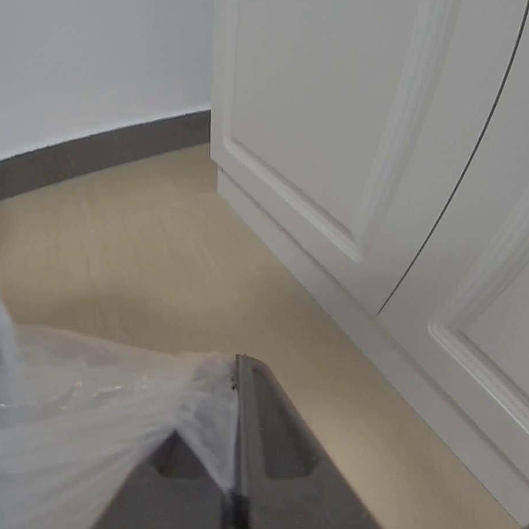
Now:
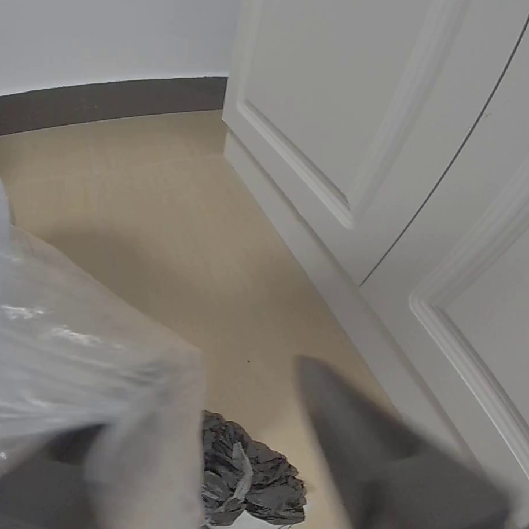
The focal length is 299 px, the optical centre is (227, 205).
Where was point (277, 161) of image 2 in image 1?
[274, 198]
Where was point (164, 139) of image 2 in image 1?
[155, 184]
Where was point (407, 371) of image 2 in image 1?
[436, 391]
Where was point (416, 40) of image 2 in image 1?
[402, 66]
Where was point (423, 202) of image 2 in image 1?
[431, 231]
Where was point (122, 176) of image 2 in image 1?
[119, 231]
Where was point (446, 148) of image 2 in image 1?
[449, 175]
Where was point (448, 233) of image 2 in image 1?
[461, 260]
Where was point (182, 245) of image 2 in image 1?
[191, 296]
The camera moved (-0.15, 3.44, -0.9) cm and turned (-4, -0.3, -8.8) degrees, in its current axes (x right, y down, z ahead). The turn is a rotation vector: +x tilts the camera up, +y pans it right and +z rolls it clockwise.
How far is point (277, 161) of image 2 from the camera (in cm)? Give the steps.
Match in image 1: (274, 198)
Lens distortion: small
With the camera's turn undone = (274, 198) rotated by (4, 0.3, 8.8) degrees = (278, 185)
Parallax in y = 185 − 161 = 24 px
Pixels from centre = 185 − 205 = -20 px
Depth = (focal length × move down − pixels from centre × move ahead) / parallax = (299 × 3.44 − (-20) × (-0.9)) / 24 = (1028.56 − 18) / 24 = 1010.56 / 24 = 42.1 cm
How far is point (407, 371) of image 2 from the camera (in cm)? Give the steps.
Match in image 1: (436, 391)
Lens distortion: too large to triangulate
Depth ≈ 28.0 cm
